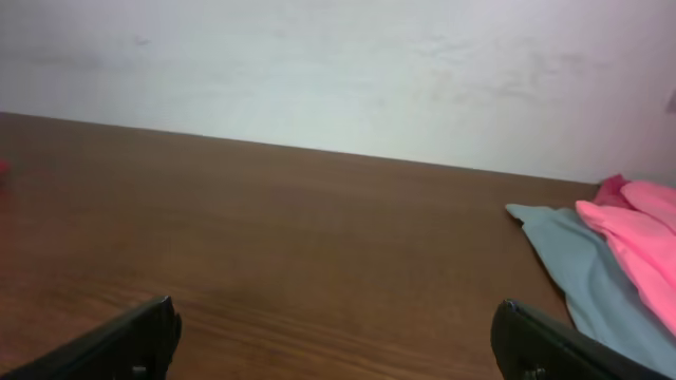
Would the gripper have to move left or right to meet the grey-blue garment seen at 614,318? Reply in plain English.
I'd say right.
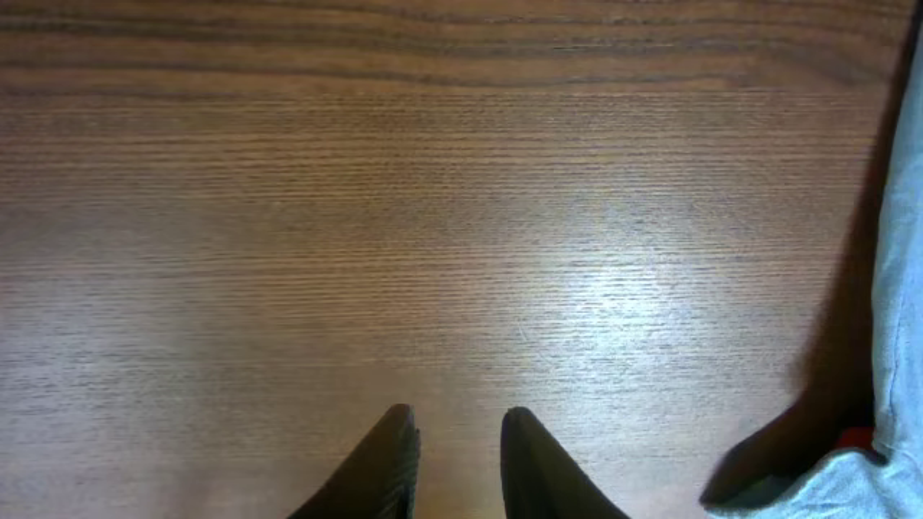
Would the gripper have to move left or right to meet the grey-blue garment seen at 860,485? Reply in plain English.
I'd say right.
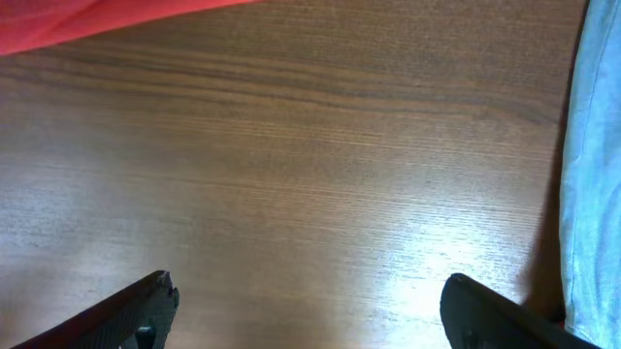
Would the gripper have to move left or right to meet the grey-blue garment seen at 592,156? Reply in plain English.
I'd say right.
